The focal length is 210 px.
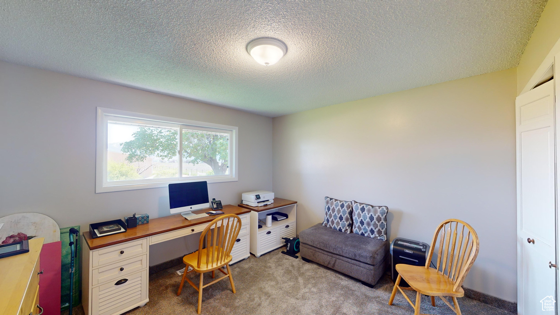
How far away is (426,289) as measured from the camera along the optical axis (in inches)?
68.2

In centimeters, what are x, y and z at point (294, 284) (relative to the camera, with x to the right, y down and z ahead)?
(17, 154, 251)

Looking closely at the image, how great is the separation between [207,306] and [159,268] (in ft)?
3.60

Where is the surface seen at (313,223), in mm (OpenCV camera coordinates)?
(598, 1179, 3686)

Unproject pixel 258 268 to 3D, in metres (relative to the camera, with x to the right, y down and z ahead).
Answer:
(-0.30, 1.54, 2.86)

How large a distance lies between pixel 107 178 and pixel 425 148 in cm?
392

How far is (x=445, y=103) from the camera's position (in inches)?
94.7

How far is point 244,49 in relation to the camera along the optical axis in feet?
5.55

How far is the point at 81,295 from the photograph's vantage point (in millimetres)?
2203

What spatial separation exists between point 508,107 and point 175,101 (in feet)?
12.9

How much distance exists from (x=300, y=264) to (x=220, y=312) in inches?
51.4

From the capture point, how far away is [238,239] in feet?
9.84

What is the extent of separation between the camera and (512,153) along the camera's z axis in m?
2.06

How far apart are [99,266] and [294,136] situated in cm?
320

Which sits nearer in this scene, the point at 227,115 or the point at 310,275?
the point at 310,275

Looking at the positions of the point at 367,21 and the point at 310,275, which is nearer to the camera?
the point at 367,21

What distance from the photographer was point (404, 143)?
2711mm

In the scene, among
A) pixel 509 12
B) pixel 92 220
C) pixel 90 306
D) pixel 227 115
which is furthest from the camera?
pixel 227 115

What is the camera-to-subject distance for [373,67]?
6.68ft

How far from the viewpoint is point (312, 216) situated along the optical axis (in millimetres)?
3715

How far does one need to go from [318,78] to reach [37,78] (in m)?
2.85

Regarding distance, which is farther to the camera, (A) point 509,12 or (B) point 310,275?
(B) point 310,275

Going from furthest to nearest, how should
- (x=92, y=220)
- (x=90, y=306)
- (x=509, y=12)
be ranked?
1. (x=92, y=220)
2. (x=90, y=306)
3. (x=509, y=12)
